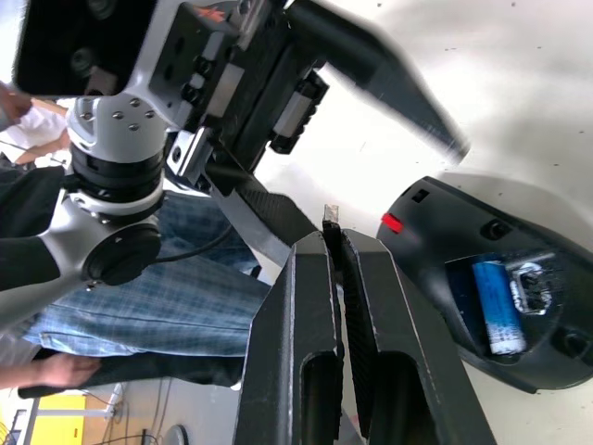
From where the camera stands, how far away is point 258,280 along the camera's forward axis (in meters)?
0.839

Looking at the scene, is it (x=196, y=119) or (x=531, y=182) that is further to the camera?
(x=531, y=182)

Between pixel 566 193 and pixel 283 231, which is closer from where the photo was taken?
pixel 283 231

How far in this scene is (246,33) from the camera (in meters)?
0.119

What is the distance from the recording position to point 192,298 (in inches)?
28.96

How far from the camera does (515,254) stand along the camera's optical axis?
135 millimetres

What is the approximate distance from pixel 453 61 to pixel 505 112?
5.3cm

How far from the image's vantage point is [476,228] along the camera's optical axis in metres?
0.148

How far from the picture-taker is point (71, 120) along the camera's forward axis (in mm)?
202

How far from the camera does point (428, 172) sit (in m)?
0.205

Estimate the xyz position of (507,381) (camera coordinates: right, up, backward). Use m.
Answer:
(0.084, -0.064, -0.141)

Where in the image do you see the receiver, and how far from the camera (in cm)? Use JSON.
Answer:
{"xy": [331, 214], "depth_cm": 12.0}

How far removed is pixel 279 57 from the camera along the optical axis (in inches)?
5.17

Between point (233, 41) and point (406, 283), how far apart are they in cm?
9.5

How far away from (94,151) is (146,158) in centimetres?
3.1

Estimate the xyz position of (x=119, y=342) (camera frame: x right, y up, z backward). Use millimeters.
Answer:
(-346, -241, -703)

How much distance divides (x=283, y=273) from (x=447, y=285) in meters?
0.103

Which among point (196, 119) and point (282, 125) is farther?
point (282, 125)
